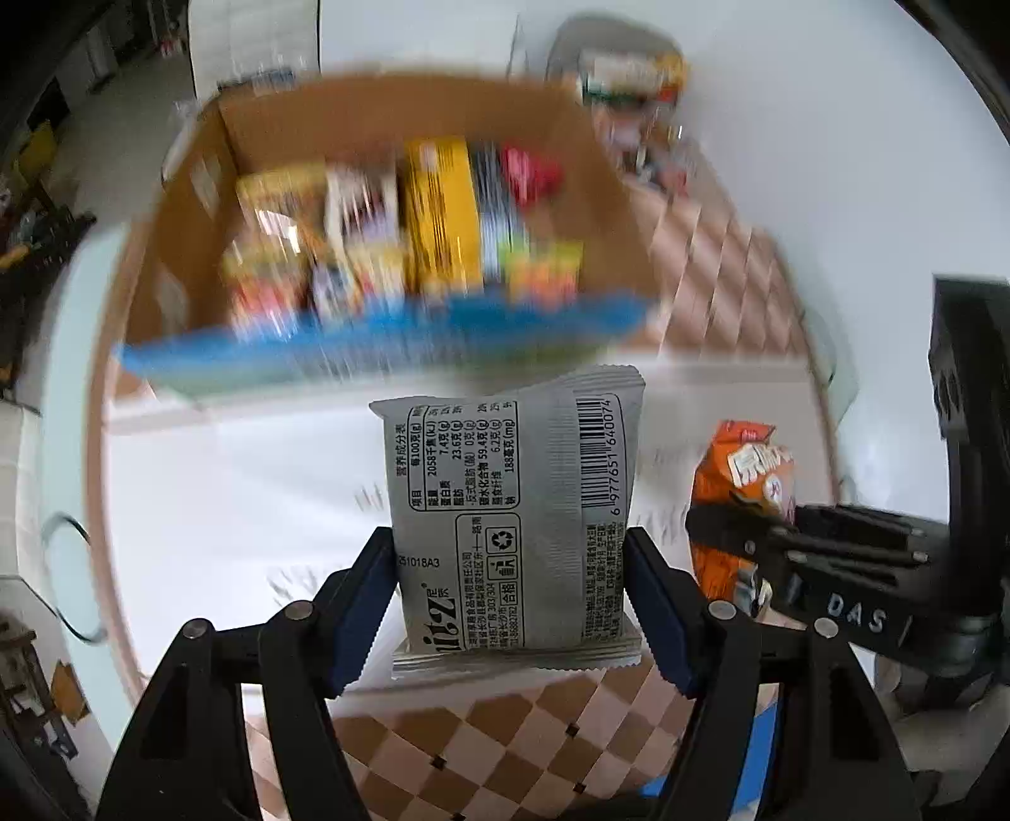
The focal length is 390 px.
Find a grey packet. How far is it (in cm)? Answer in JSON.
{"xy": [512, 506], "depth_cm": 10.3}
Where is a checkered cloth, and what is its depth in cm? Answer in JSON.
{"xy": [505, 746], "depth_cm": 25.3}
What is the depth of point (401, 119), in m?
0.25
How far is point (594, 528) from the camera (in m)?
0.10
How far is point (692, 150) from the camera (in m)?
0.74
